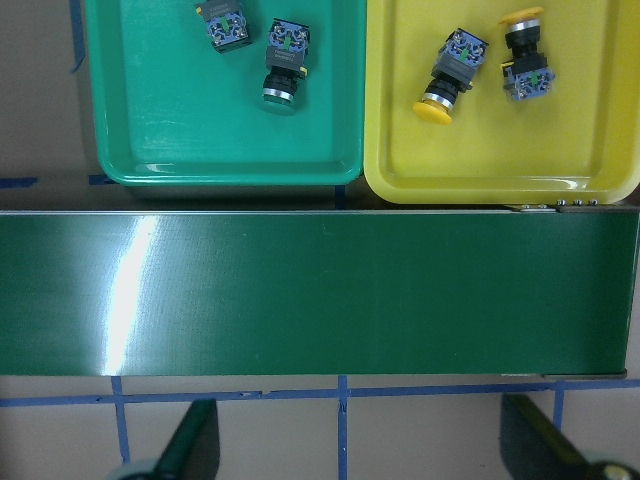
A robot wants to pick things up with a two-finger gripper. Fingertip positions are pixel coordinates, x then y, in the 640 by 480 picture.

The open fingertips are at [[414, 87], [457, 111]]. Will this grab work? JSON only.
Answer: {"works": true}

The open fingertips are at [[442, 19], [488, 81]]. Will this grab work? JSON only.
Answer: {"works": true}

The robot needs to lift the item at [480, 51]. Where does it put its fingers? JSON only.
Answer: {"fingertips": [[419, 65], [475, 96]]}

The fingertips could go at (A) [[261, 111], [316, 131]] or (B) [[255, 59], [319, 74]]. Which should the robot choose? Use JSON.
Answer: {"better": "B", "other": "slips"}

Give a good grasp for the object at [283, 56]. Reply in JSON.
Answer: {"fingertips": [[256, 63], [318, 71]]}

